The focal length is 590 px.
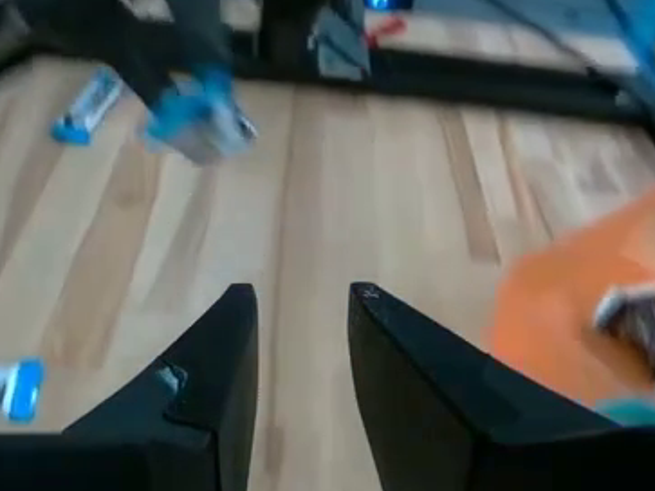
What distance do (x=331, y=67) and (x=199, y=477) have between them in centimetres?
54.5

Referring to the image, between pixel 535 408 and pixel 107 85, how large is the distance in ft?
1.750

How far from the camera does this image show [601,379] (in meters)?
0.384

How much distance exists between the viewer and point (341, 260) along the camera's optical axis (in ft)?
1.403

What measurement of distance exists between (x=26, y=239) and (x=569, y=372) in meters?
0.362

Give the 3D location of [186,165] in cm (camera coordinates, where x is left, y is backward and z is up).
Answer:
(11.6, -47.0, 6.6)

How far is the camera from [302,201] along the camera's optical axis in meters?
0.464

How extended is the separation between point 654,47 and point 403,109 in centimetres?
263.5

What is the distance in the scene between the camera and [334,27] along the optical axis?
21.83 inches

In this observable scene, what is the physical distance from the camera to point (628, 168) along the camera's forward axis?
559mm

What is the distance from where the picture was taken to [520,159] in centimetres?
54.5

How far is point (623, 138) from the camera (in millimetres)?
593

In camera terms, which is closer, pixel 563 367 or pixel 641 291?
pixel 563 367

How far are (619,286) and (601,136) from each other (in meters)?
0.199

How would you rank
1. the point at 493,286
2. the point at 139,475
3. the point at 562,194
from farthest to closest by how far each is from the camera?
the point at 562,194 → the point at 493,286 → the point at 139,475

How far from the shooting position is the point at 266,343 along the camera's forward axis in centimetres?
37.1

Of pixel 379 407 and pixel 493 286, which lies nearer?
pixel 379 407

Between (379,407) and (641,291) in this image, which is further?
(641,291)

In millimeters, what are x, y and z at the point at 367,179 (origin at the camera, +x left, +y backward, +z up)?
(-31, -493, 55)

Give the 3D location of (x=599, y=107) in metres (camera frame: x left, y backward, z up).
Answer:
(-0.264, -0.599, 0.136)

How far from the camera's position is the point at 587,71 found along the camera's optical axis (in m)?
0.639

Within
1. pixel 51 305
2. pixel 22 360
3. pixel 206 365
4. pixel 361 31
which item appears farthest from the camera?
pixel 361 31

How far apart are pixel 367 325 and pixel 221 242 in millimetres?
337
